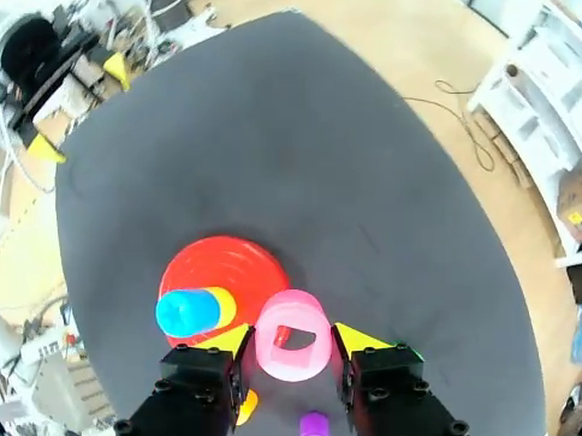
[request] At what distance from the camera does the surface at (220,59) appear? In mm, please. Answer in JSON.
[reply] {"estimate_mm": 411}
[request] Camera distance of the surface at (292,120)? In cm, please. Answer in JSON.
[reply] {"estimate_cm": 35.3}
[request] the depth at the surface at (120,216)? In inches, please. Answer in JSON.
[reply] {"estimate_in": 13.3}
